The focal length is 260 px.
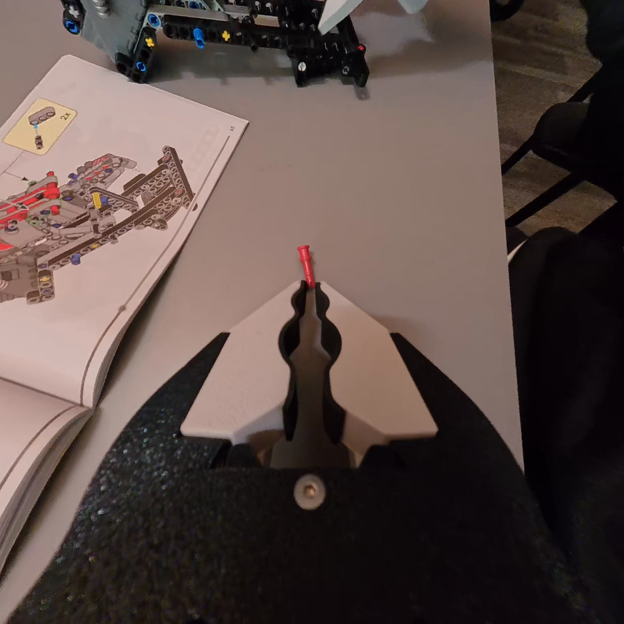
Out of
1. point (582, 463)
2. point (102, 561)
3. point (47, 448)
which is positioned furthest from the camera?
point (582, 463)

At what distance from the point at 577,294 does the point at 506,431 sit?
106mm

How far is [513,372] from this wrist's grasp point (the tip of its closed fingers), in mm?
130

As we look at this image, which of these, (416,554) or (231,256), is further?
(231,256)

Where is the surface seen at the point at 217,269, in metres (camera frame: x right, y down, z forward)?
(-0.054, -0.025, 0.151)

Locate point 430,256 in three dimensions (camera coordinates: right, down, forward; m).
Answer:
(0.077, -0.036, 0.169)

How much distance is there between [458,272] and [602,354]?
0.088 meters

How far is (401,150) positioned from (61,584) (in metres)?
0.240

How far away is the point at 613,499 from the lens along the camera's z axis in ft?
0.399

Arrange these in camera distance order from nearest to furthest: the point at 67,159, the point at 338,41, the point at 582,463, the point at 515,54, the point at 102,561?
the point at 102,561, the point at 582,463, the point at 67,159, the point at 338,41, the point at 515,54

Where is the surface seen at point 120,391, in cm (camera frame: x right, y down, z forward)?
(-9.5, 3.9, 12.9)

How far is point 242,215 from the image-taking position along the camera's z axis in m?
0.161

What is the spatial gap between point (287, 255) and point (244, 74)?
0.144 metres

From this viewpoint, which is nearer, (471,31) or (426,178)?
(426,178)

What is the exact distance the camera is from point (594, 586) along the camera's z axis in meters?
0.119

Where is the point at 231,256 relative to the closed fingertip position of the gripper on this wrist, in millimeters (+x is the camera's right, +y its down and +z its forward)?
(-47, -18, 1)

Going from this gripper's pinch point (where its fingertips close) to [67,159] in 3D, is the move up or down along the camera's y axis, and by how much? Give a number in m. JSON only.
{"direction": "up", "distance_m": 0.076}

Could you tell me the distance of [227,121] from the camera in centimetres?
17.6

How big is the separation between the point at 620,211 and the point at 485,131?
0.198 meters

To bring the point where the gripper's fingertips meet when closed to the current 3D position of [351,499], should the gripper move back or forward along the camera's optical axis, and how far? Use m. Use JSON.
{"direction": "back", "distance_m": 0.104}

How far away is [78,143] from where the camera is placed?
0.159 metres

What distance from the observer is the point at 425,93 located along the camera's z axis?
205 millimetres

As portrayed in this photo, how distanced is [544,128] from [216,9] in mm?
319

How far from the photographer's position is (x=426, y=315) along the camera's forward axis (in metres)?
0.159

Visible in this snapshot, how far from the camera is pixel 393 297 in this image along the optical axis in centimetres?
16.0

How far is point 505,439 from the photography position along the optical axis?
0.145m

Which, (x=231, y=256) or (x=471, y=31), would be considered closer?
(x=231, y=256)
